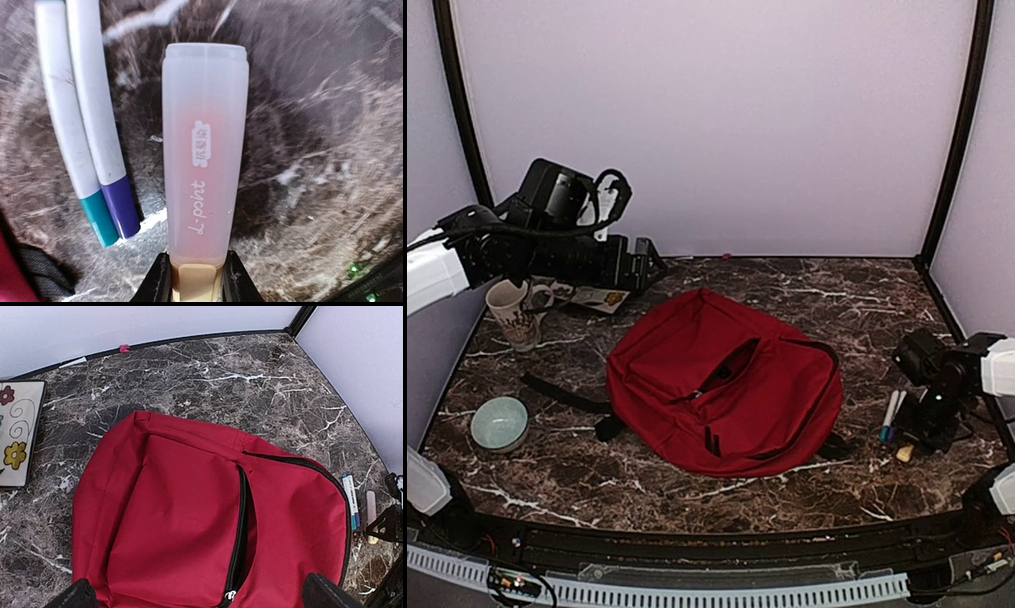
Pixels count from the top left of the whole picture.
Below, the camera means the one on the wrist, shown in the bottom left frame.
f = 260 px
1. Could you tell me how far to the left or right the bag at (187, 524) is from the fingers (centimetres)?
Left 1.4 cm.
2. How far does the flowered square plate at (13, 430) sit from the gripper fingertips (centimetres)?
42.1 cm.
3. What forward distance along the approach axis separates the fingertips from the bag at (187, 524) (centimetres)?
20.0 cm.
